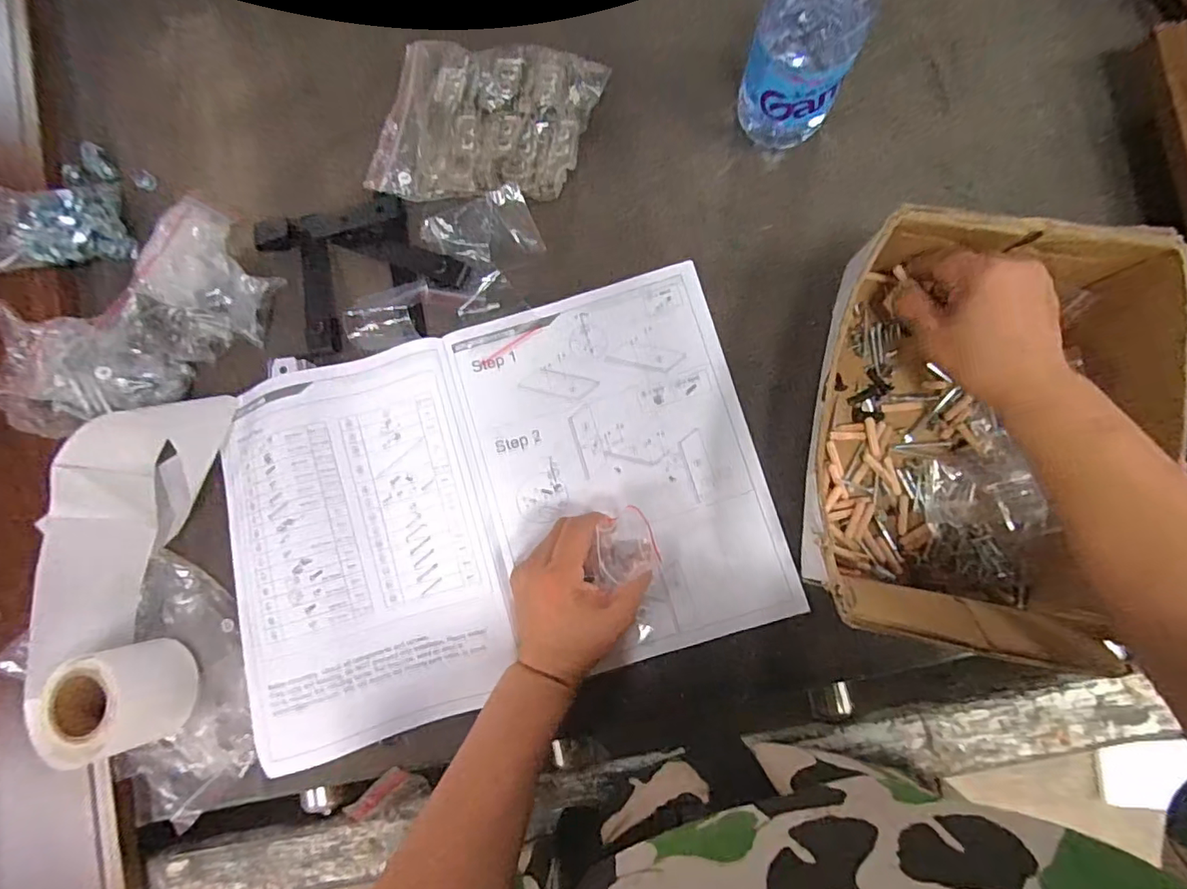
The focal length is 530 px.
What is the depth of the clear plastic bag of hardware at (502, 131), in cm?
43.2
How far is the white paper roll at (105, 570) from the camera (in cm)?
39.1
